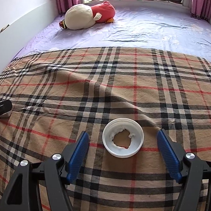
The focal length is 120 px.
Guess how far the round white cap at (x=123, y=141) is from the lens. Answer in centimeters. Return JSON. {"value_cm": 12.1}
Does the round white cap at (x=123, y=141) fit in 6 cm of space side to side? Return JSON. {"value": true}
